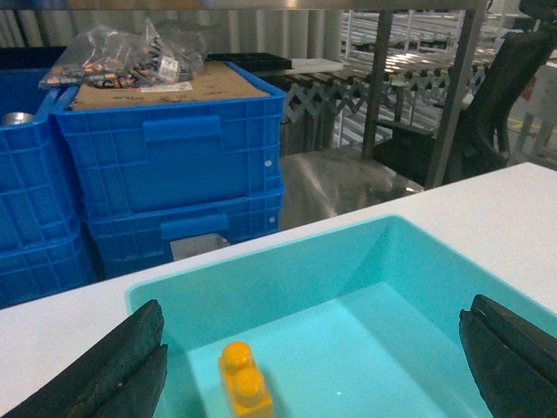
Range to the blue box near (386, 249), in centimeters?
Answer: 46 centimetres
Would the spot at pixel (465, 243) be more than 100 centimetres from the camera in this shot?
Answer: No
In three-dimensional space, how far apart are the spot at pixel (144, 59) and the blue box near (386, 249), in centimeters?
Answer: 55 centimetres
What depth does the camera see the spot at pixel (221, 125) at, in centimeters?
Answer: 54 centimetres
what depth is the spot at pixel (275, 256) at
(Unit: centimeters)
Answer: 39 centimetres
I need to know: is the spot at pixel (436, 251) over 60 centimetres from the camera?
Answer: No
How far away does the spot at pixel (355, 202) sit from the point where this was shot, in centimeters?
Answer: 132 centimetres
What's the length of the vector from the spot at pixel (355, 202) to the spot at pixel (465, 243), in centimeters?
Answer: 74 centimetres
